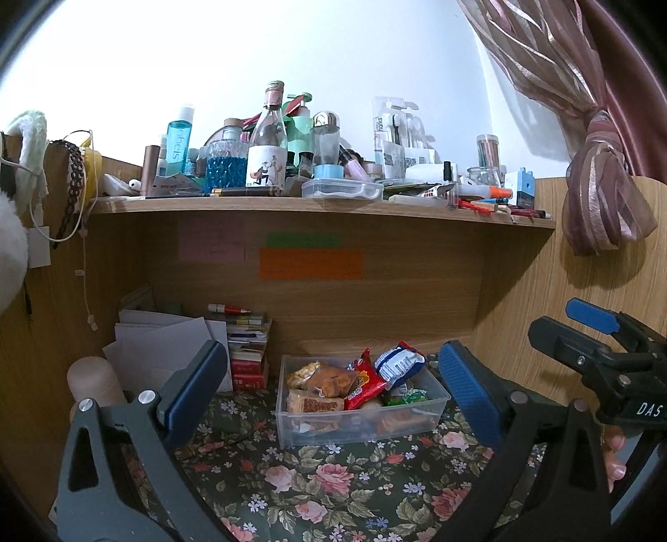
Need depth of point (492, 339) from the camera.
51.2cm.
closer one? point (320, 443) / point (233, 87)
Point (320, 443).
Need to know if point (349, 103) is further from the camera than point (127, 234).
Yep.
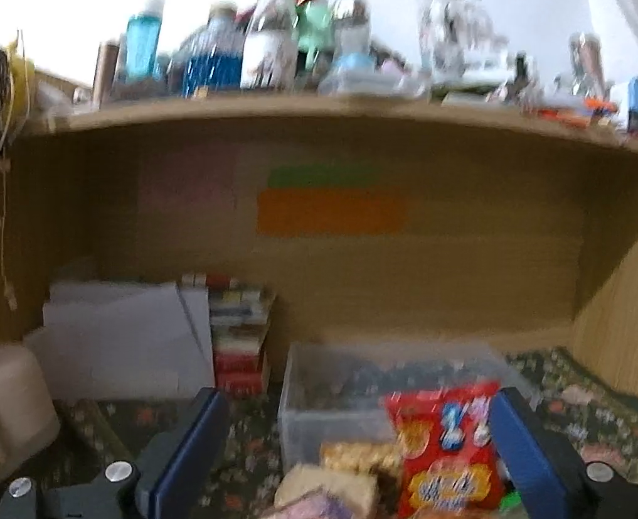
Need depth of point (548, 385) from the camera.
47.2cm.
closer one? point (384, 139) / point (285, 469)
Point (285, 469).
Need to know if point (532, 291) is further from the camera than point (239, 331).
Yep.
